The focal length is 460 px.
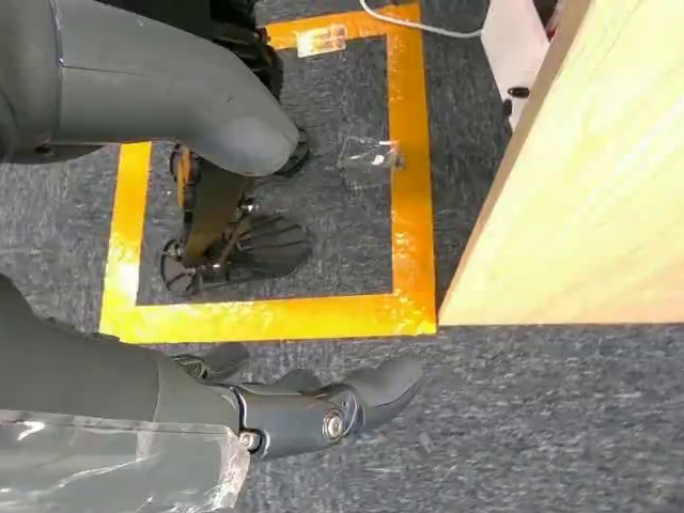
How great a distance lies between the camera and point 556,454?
0.616m

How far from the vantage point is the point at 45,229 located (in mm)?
793

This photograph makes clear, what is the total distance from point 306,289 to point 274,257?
71mm

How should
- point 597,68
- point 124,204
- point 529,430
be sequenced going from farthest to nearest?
1. point 124,204
2. point 529,430
3. point 597,68

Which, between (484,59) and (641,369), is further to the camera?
(484,59)

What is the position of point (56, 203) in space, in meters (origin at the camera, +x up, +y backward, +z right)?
(0.098, -0.807, -0.528)

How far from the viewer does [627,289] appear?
18.48 inches

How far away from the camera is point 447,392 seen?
0.650 metres

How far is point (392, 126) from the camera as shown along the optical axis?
0.776 meters

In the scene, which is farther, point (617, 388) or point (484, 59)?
point (484, 59)

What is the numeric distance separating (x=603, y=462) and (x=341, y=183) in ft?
1.717

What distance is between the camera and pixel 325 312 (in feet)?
2.296

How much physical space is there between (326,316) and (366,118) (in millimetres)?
341

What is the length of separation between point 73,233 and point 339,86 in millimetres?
541

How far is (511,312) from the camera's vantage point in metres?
0.595

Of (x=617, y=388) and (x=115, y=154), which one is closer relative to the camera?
(x=617, y=388)

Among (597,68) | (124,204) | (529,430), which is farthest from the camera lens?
(124,204)

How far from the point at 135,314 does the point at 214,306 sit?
0.453 ft

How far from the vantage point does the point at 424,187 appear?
0.740 metres

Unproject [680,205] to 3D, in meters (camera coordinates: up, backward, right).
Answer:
(0.029, -0.278, 0.190)

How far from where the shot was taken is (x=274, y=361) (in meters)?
0.687

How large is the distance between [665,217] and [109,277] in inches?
29.53

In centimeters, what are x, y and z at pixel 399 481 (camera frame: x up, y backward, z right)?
(-30.1, -62.4, 7.5)
